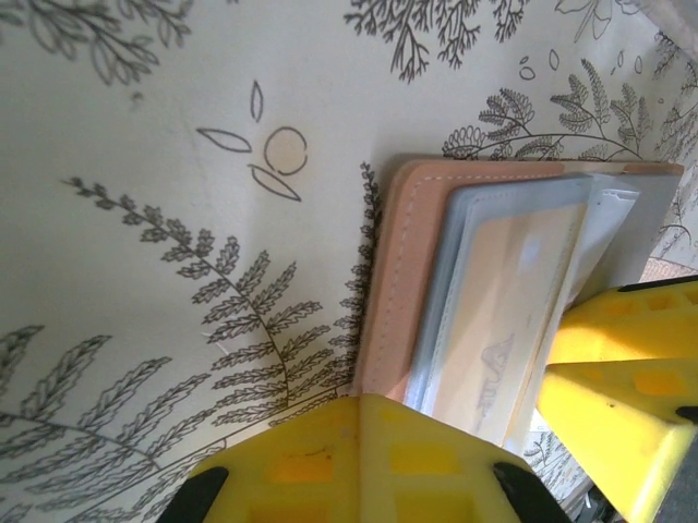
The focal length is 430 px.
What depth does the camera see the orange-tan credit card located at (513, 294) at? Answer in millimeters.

110 mm

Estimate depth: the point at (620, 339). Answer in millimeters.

133 mm

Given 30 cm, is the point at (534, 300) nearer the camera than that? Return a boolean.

true

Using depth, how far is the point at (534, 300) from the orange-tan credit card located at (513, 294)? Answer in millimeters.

14 mm

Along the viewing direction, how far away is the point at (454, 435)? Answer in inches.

2.8 in

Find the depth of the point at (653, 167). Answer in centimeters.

15.4 cm

